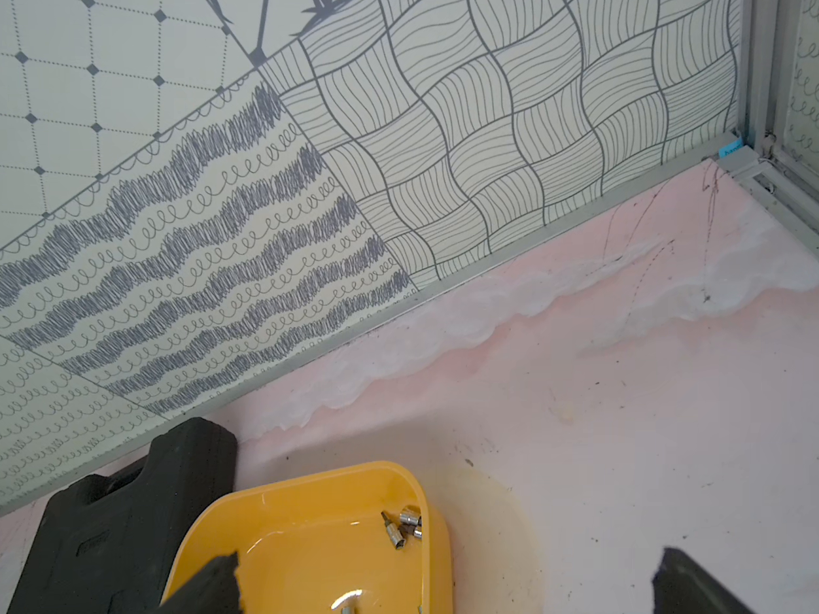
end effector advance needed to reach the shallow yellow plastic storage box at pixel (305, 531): 218mm
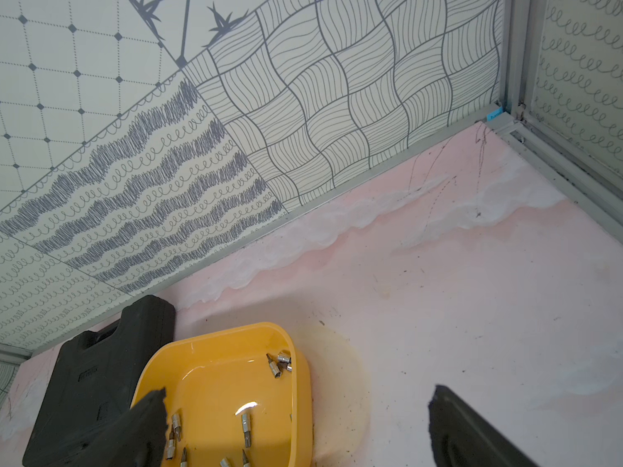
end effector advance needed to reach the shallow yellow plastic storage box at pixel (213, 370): 222mm
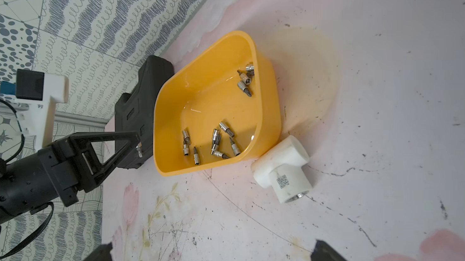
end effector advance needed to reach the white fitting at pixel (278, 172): 128mm
